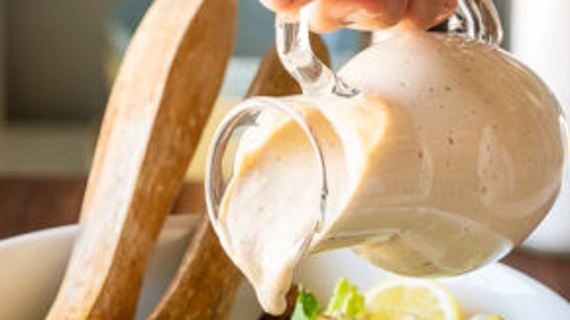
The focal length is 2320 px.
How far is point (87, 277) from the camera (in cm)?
98.1
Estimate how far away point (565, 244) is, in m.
1.21
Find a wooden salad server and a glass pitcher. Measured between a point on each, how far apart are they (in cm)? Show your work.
Wooden salad server: at (138, 165), depth ~ 100.1 cm
Glass pitcher: at (388, 154), depth ~ 79.9 cm
Offset across the image ~ 9.5 cm
Depth offset = 100.1 - 79.9 = 20.2 cm
Distance = sqrt(offset across the image**2 + depth offset**2) = sqrt(9.5**2 + 20.2**2) = 22.3 cm
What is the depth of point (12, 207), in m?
1.26
